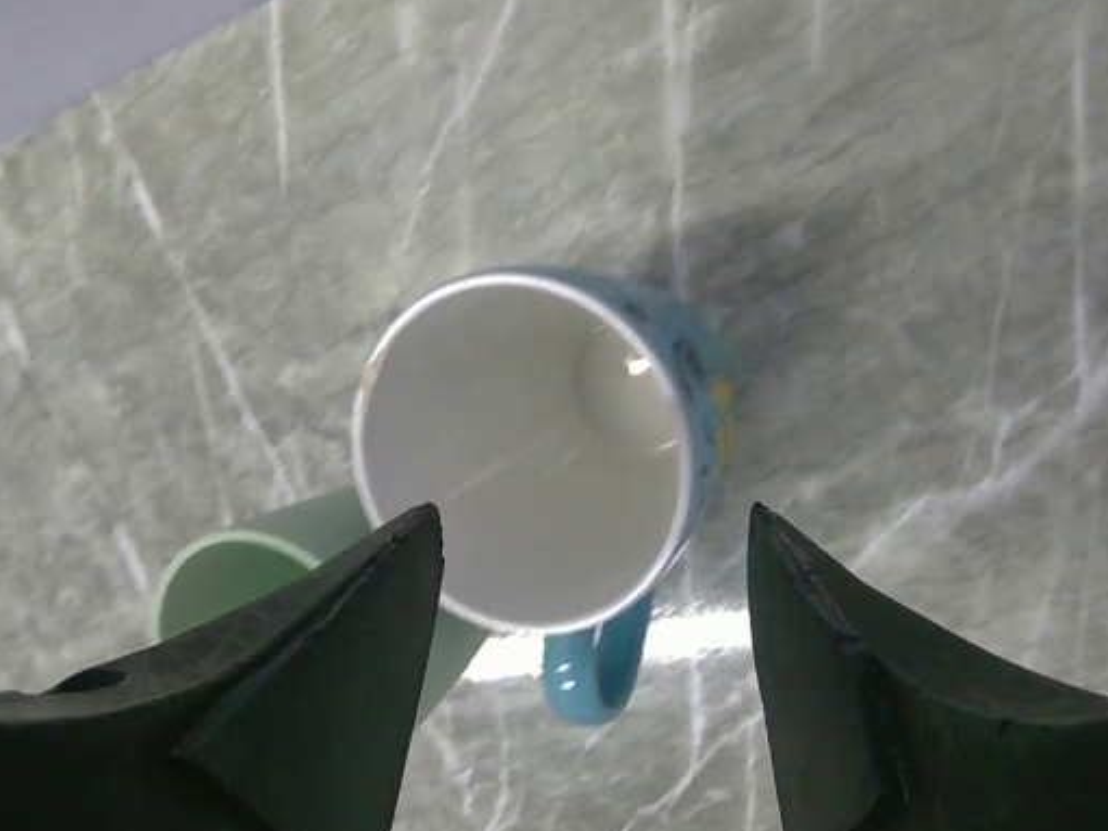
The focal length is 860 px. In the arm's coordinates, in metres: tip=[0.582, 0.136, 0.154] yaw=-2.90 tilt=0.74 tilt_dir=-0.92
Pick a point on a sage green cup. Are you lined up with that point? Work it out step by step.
Sage green cup: at (235, 565)
Going straight down, the gripper lands at: (750, 401)
Offset right in the picture ≈ -0.125 m
Offset up in the picture ≈ -0.039 m
Picture right, in the arm's axes = (cos(yaw), sin(yaw)) = (cos(-2.90), sin(-2.90)) = (-0.971, -0.239)
Picture up, in the arm's axes = (-sin(yaw), cos(yaw)) = (0.239, -0.971)
Move = offset right × picture right + offset up × picture up = -0.125 × (-0.971, -0.239) + (-0.039) × (0.239, -0.971) = (0.112, 0.068) m
New position = tip + move = (0.582, 0.136) + (0.112, 0.068) = (0.694, 0.204) m
Distance to move = √(0.112² + 0.068²) = 0.131 m
Lined up (within 0.02 m)? 0.131 ≥ 0.02, so no
